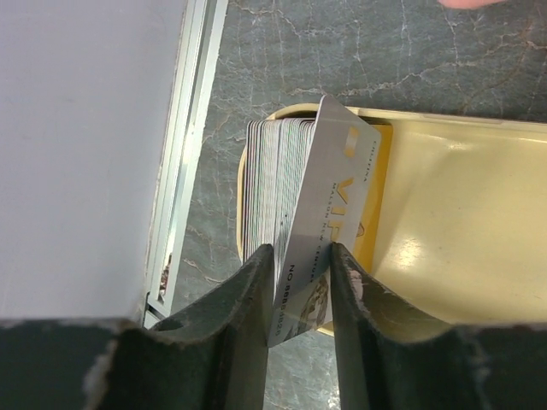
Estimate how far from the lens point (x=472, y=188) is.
about 0.157 m
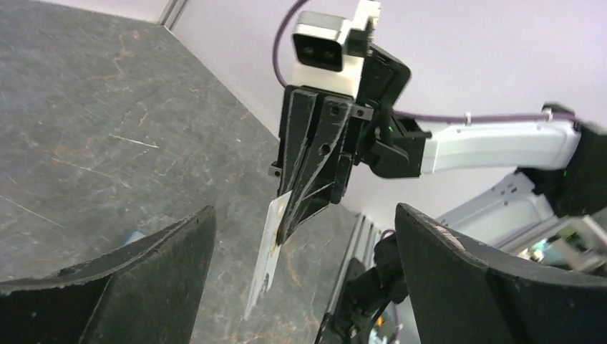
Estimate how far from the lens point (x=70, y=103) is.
about 0.419 m
